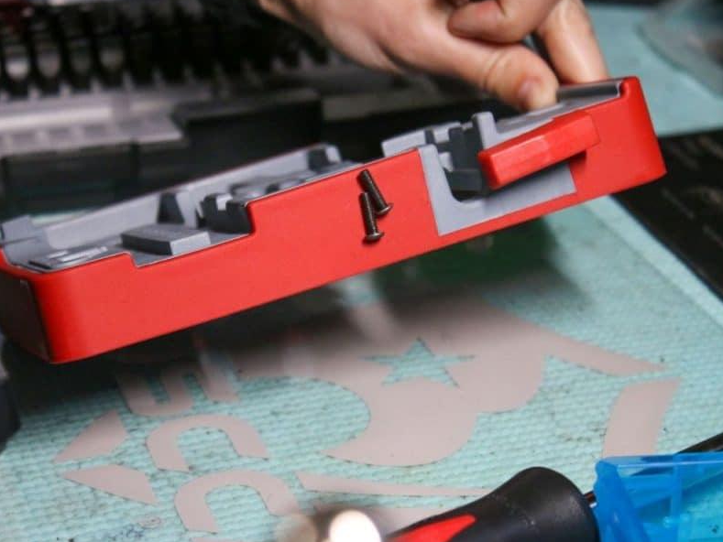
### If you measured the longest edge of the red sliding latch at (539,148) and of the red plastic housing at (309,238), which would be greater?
red plastic housing

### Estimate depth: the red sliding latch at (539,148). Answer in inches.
21.2

